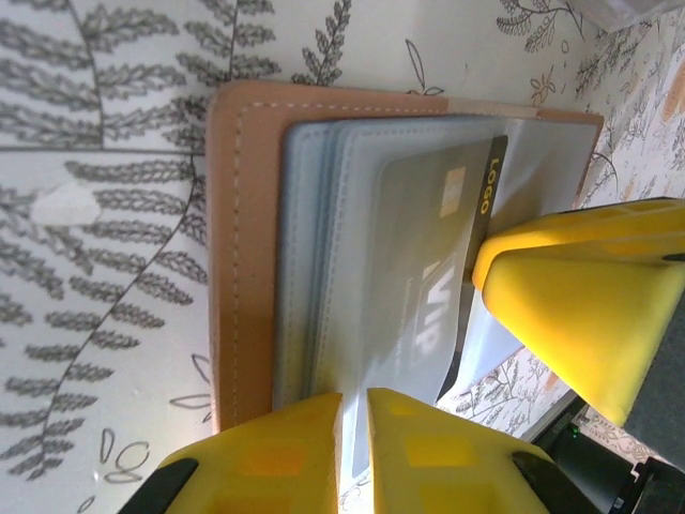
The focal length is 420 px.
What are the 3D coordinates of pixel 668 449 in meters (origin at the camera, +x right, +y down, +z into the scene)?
(0.064, 0.038, 0.082)

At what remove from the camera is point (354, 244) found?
0.261 feet

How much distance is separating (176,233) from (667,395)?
0.095 metres

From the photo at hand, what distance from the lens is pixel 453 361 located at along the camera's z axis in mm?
141

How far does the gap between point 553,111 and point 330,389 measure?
0.115m

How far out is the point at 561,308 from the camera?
0.091m

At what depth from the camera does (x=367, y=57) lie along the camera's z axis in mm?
77

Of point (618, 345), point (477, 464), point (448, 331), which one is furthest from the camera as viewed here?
point (448, 331)

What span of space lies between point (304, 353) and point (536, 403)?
285 mm

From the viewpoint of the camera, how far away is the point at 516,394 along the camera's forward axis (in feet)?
0.837

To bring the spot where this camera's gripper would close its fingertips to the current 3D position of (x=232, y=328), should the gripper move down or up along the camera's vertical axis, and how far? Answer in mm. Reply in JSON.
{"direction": "up", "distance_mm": 22}

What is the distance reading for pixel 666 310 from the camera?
7.7cm

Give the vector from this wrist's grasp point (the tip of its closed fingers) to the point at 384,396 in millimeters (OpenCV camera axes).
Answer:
(6, -6, -9)

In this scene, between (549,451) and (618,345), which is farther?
(549,451)

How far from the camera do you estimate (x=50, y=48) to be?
46mm

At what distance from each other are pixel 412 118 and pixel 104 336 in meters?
0.068

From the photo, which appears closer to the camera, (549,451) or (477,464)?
(477,464)

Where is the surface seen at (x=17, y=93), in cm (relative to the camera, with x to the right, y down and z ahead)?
(-3.6, -1.8, 4.6)

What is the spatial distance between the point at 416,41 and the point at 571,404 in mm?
450

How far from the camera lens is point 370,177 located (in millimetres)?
76

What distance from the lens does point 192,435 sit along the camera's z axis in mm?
82

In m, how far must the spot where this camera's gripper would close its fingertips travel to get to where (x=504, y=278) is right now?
0.048

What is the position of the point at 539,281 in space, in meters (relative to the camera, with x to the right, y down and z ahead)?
(0.044, 0.005, 0.095)

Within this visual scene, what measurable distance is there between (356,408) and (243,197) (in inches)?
2.42

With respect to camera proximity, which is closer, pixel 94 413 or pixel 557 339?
pixel 94 413

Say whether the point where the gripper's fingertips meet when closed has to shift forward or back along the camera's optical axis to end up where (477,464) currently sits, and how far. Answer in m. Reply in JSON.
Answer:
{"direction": "back", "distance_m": 0.032}

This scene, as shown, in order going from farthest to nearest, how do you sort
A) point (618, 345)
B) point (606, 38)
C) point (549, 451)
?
1. point (549, 451)
2. point (606, 38)
3. point (618, 345)
